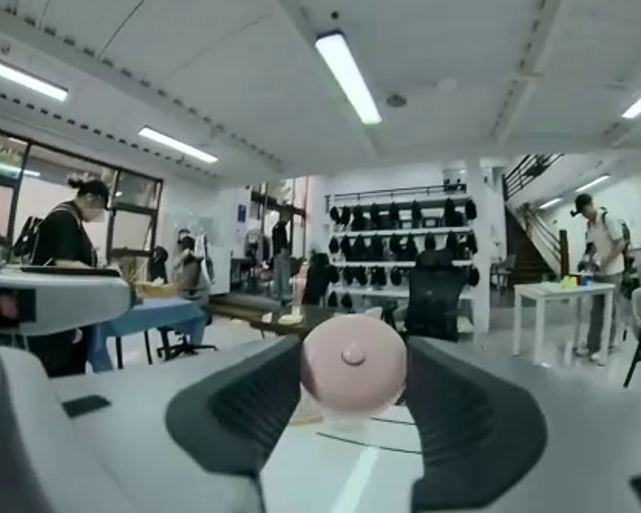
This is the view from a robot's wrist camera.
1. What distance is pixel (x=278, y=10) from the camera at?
About 1022 millimetres.
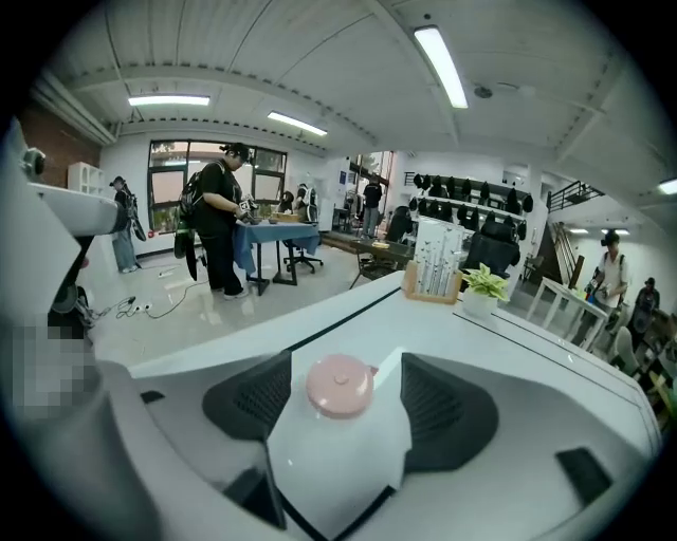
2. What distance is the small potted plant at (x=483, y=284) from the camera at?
About 205 millimetres.
